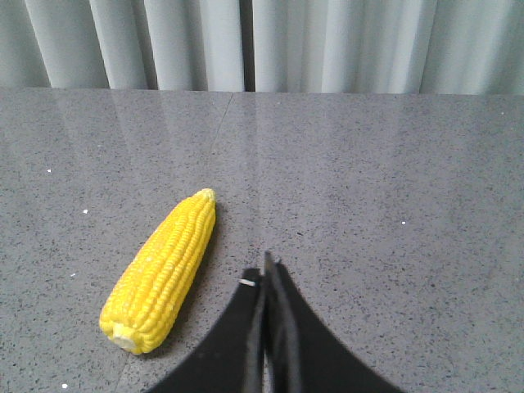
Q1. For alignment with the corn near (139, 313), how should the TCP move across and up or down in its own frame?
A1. left by 8.6 cm / down by 10.8 cm

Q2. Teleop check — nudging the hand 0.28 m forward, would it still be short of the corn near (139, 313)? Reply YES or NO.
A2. NO

